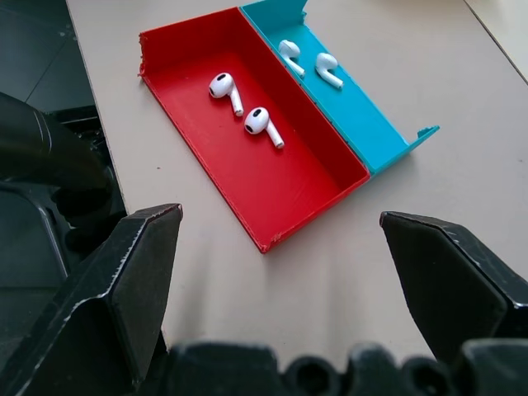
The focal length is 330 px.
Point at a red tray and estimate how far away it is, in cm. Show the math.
Position in the image: (275, 190)
Edge pixels: (192, 150), (294, 79)
Span in the image = √((294 - 192)² + (150 - 79)²) = 124 px
Actual span ≈ 8.0 cm
Distance = focal length · actual span / span in the image = 330 · 8.0 / 124 = 21.3 cm
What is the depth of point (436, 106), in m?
0.28
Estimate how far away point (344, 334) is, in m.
0.18
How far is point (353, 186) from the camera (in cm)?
19.0
